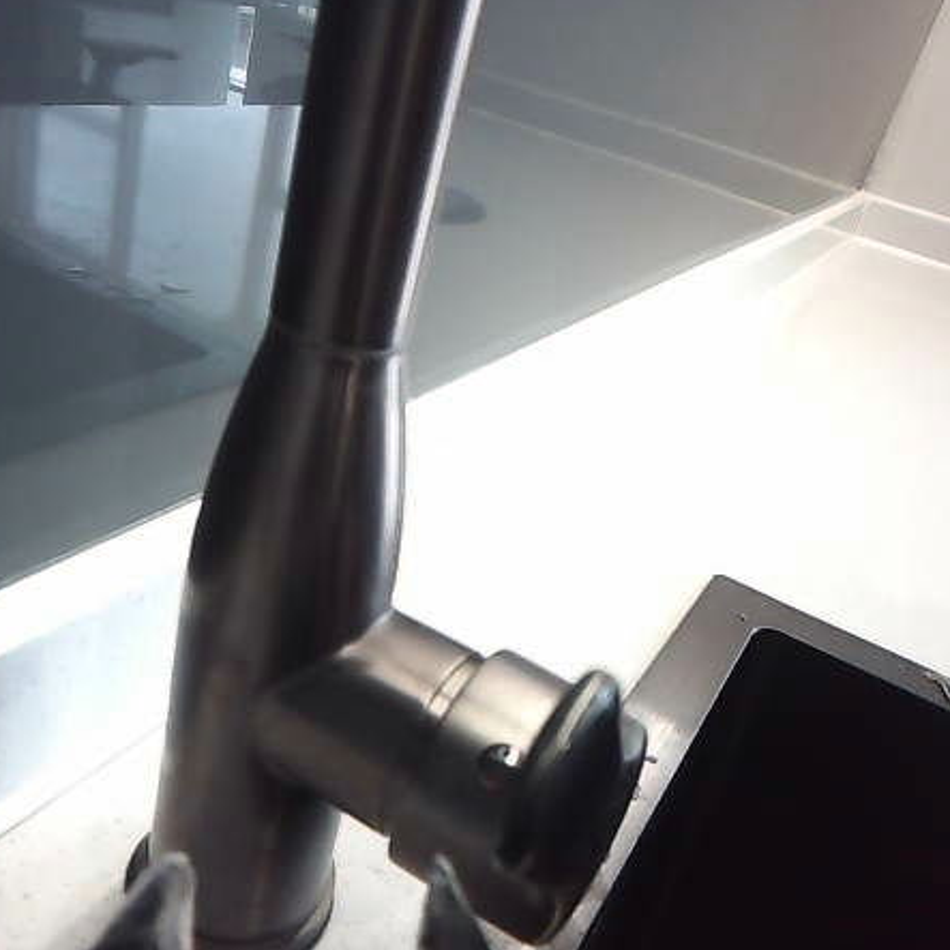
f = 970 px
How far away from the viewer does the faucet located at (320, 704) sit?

about 0.176 m

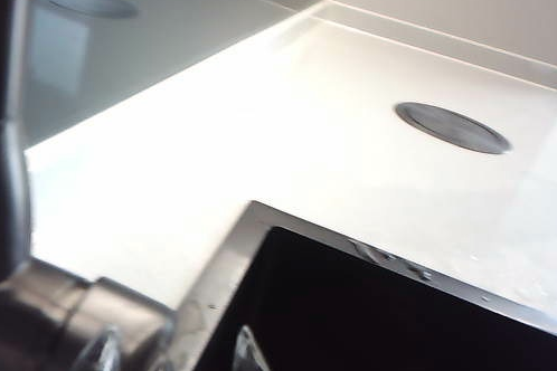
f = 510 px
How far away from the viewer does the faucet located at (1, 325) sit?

about 0.159 m

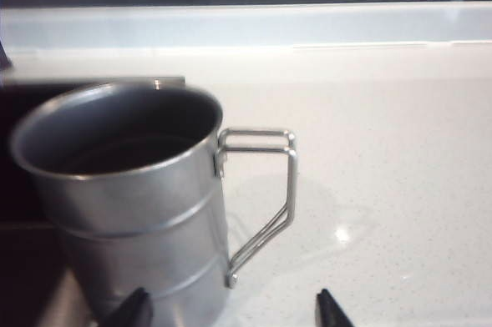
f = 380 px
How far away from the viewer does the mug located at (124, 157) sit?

about 0.193 m

